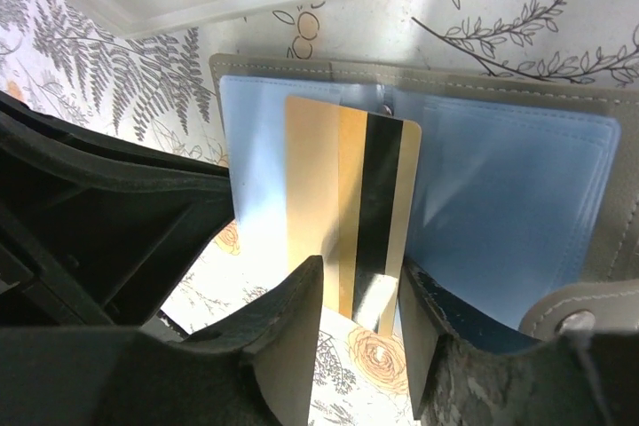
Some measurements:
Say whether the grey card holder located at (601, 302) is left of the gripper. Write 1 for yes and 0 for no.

0

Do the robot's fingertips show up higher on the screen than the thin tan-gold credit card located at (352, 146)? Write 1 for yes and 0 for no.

0

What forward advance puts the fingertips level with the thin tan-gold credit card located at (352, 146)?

18 mm

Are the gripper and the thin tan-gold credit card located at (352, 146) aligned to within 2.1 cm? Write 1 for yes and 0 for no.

0

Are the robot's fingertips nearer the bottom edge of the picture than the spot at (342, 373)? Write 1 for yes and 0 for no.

0

